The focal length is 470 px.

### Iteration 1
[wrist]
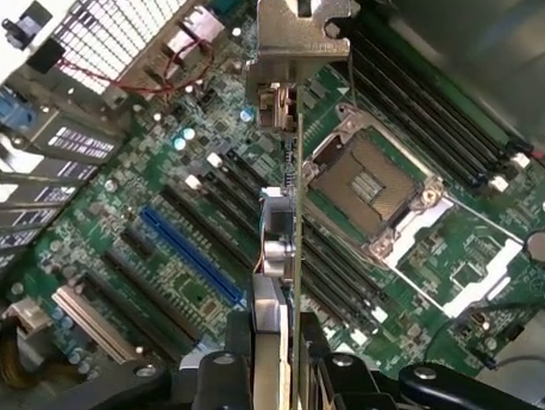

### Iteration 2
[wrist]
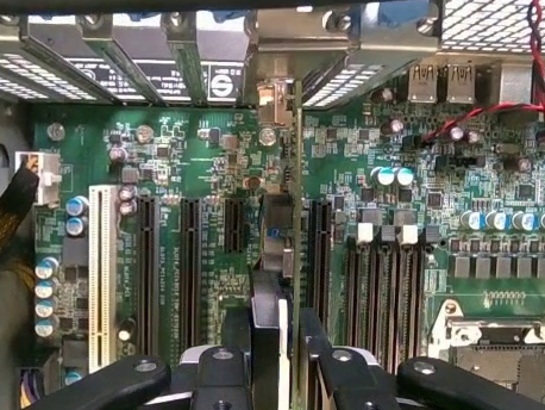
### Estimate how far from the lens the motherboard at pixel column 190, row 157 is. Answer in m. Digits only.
0.222

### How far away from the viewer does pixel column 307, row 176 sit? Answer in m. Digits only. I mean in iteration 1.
0.318

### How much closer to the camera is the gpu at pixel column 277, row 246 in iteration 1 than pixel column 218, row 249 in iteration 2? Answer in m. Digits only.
0.071

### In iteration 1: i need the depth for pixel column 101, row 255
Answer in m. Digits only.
0.313

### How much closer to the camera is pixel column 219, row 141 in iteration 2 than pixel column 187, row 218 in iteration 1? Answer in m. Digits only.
0.091

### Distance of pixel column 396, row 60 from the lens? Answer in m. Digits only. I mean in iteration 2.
0.128

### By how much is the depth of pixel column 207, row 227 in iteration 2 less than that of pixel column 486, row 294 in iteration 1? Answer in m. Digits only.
0.045

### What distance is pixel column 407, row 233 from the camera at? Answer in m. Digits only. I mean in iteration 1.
0.317

